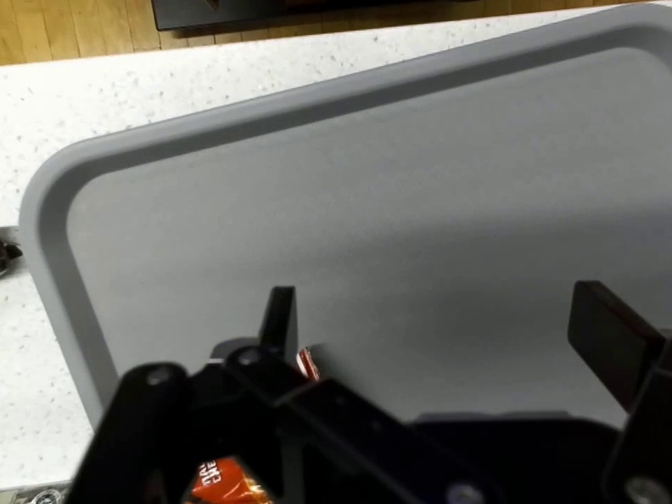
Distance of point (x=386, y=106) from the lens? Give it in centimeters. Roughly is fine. approximately 30cm
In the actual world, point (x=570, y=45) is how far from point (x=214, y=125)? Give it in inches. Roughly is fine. approximately 8in
